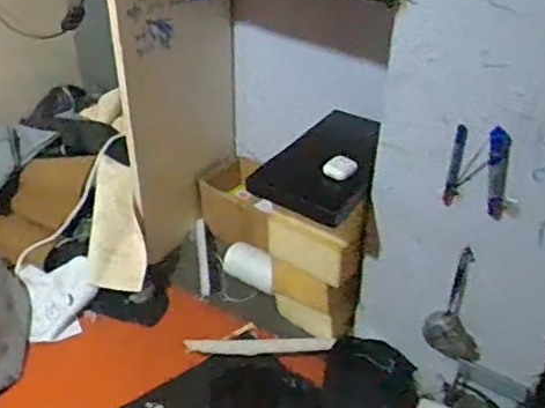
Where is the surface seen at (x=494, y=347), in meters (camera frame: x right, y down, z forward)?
(0.391, 0.252, 1.142)

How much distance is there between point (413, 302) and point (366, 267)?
4.10 inches

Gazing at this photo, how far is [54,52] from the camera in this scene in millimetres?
1573

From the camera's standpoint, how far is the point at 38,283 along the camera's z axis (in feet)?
4.268

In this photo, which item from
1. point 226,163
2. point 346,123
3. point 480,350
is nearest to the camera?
point 346,123

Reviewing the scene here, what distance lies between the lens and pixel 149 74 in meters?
1.183

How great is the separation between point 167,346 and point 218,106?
0.521m

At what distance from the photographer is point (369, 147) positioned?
1.035 metres

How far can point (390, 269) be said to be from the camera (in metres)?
1.134

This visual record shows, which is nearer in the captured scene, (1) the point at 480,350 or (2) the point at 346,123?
(2) the point at 346,123

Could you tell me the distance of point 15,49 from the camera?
1.507 m

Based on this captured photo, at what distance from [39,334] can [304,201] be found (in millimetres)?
589

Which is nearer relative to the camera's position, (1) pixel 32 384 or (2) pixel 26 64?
(1) pixel 32 384

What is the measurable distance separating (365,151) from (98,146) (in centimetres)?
62.3

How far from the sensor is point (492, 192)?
3.102 feet

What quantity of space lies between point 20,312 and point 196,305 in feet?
1.101

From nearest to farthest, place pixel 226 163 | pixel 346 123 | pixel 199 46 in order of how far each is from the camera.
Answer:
pixel 346 123 < pixel 199 46 < pixel 226 163

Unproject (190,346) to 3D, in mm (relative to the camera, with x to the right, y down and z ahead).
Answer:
(-152, 264, 1207)

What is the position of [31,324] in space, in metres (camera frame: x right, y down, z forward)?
(-0.467, 0.233, 1.263)

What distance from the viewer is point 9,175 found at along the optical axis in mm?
1406

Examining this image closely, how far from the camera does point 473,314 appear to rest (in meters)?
1.125

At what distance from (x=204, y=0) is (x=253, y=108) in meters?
0.287
